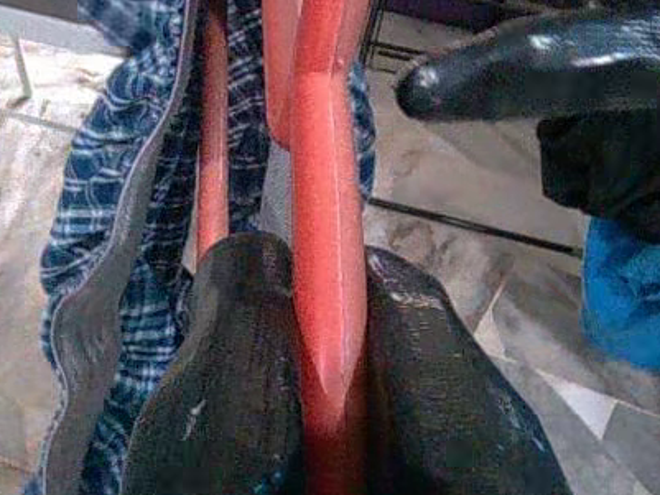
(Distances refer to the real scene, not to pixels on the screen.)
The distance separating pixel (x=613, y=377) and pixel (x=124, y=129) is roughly 121.8 centimetres.
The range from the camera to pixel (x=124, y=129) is 17.8 centimetres.
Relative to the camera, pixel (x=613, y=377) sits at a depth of 123.4 centimetres.
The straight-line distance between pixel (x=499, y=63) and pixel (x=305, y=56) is 9.5 centimetres.
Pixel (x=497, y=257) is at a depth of 142.3 centimetres.
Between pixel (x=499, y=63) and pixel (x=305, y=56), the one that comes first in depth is pixel (x=305, y=56).
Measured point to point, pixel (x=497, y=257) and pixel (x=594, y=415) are 38.2 centimetres apart.
